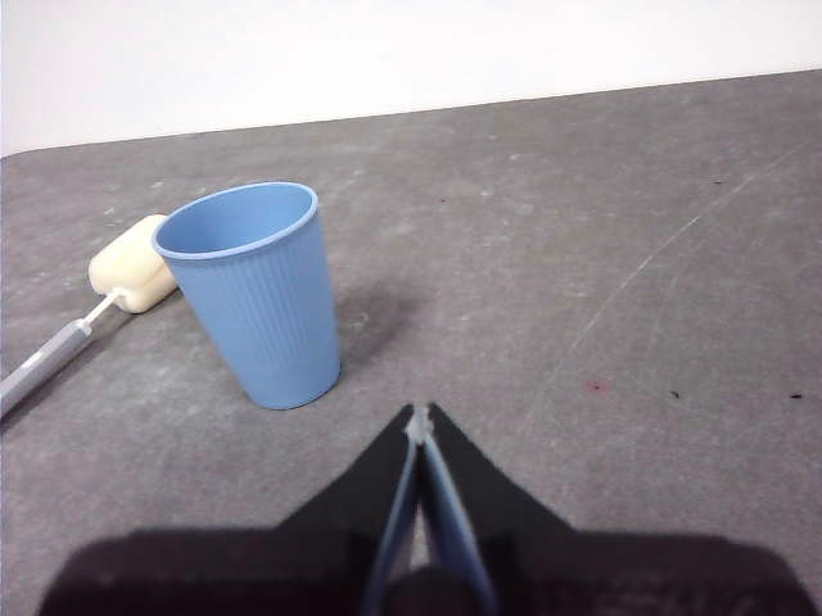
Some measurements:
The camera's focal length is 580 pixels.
[request] If the cup drifted to the left in the image and the grey handle didn't move, would the two get closer horizontally?
[reply] yes
[request] To swap the places of the cup and the grey handle, which way in the image must the cup move, right or left?
[reply] left
[request] If this scene were split into depth-ordered layers for compositing, would the layer for the cup sit above the layer for the grey handle?
[reply] yes
